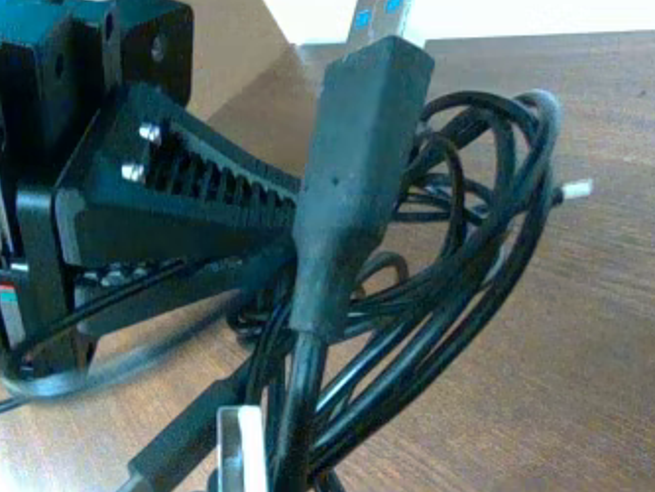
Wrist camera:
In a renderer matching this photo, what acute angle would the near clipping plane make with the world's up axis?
Approx. 31 degrees.

